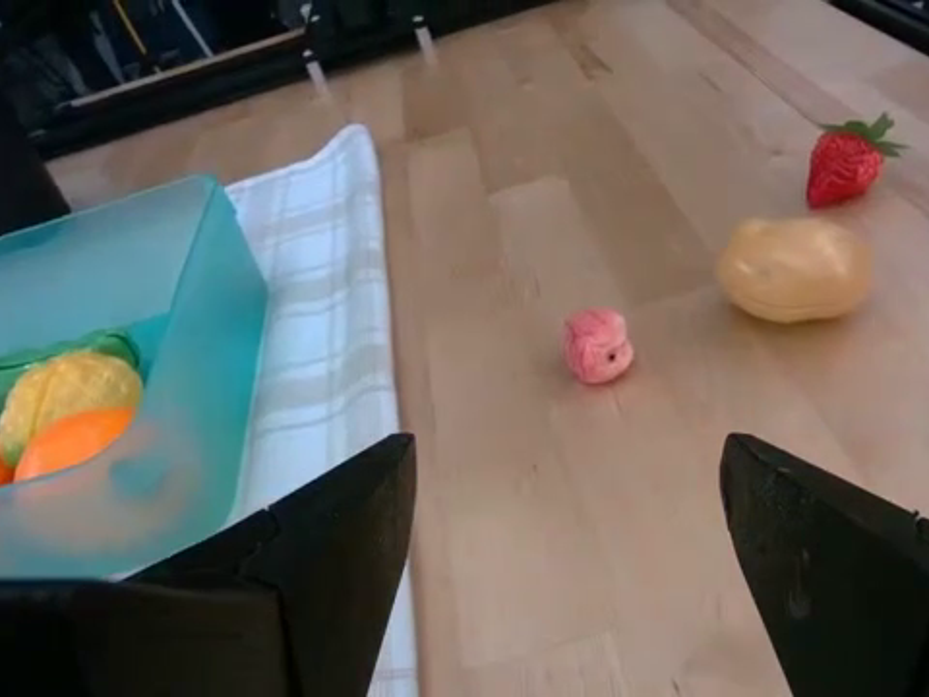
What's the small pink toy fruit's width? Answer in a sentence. The real width of the small pink toy fruit is roughly 2.4 cm.
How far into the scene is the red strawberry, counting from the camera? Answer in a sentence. From where the picture was taken, the red strawberry is about 28.2 cm away.
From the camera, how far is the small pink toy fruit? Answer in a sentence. The distance from the camera to the small pink toy fruit is 24.6 cm.
